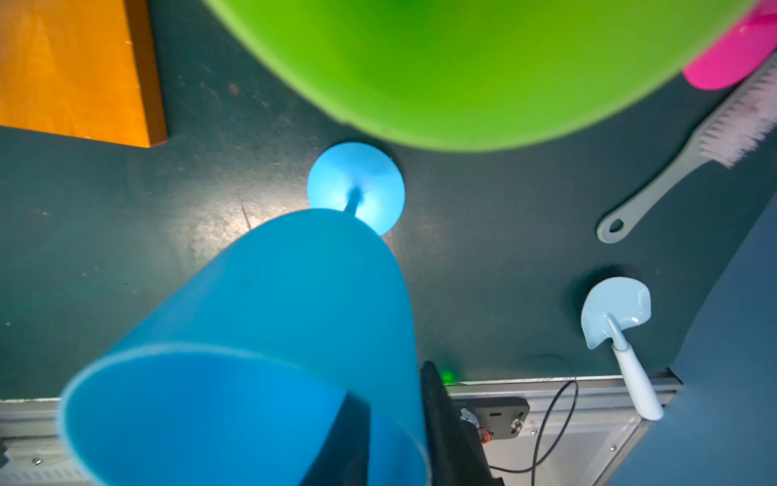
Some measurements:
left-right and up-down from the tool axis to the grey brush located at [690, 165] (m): right: 0.251; up: 0.029
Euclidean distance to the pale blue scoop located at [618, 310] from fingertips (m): 0.313
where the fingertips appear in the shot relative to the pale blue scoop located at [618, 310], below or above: below
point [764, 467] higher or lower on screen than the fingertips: lower
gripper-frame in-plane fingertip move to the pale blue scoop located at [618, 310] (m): right: 0.242; down: 0.116
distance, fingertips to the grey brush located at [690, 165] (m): 0.302
